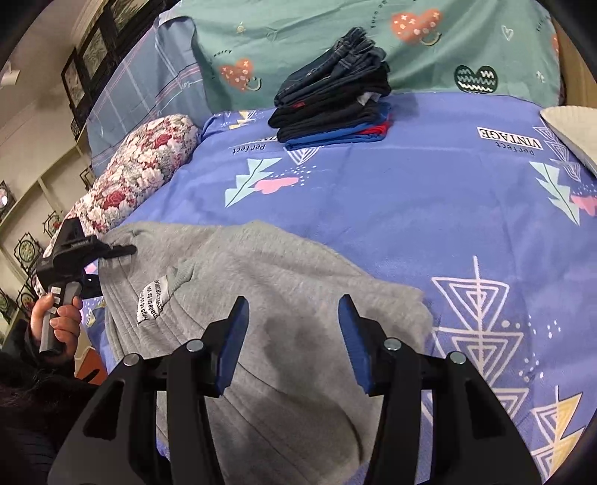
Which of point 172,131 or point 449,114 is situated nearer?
point 449,114

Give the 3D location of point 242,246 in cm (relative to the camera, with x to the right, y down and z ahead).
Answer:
(-5.4, 0.3, 23.1)

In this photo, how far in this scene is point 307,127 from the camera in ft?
1.41

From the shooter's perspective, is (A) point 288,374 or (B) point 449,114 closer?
(A) point 288,374

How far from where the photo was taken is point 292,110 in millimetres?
414

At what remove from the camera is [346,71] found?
325 mm

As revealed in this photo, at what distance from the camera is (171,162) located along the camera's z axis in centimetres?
69.3

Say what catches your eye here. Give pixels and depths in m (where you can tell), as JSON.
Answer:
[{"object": "white label", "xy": [153, 298]}, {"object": "blue patterned bedspread", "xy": [410, 208], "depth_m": 0.261}, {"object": "floral pillow", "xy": [137, 168], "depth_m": 0.614}, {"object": "grey pants", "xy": [283, 298], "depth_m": 0.169}, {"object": "teal sheet", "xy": [335, 29]}]

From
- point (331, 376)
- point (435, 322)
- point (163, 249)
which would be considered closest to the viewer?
point (331, 376)

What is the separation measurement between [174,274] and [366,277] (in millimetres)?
192

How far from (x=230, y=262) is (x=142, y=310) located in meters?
0.11

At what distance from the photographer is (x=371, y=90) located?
1.127 ft

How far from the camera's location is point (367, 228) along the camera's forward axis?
0.26m

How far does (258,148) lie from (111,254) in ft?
1.33

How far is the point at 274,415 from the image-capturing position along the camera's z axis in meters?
0.11

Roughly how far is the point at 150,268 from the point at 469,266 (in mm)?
369

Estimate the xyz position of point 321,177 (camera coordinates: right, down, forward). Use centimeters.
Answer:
(4.5, -11.3, 37.8)

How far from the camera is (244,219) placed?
36.2 cm
